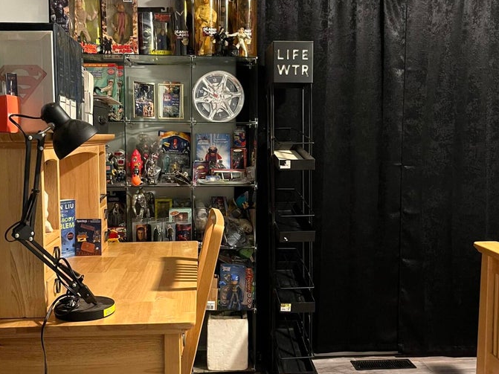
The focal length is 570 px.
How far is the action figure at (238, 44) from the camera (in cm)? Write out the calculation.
Opposite edges: (242, 27), (243, 57)
Actual size ≈ 15.1 cm
Size in the image = √((243 - 242)² + (57 - 27)²) = 30 px
Distance = focal length · actual size / size in the image = 570 · 15.1 / 30 = 286.9 cm
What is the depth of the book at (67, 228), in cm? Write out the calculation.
Opposite edges: (68, 199), (67, 257)
Actual size ≈ 22.0 cm
Size in the image = √((68 - 67)² + (257 - 199)²) = 58 px
Distance = focal length · actual size / size in the image = 570 · 22.0 / 58 = 216.2 cm
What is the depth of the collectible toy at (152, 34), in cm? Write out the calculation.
Opposite edges: (154, 7), (154, 55)
Actual size ≈ 23.0 cm
Size in the image = 55 - 7 = 48 px
Distance = focal length · actual size / size in the image = 570 · 23.0 / 48 = 273.1 cm
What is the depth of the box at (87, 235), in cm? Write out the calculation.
Opposite edges: (88, 218), (88, 256)
Actual size ≈ 15.6 cm
Size in the image = 256 - 218 = 38 px
Distance = focal length · actual size / size in the image = 570 · 15.6 / 38 = 234.0 cm
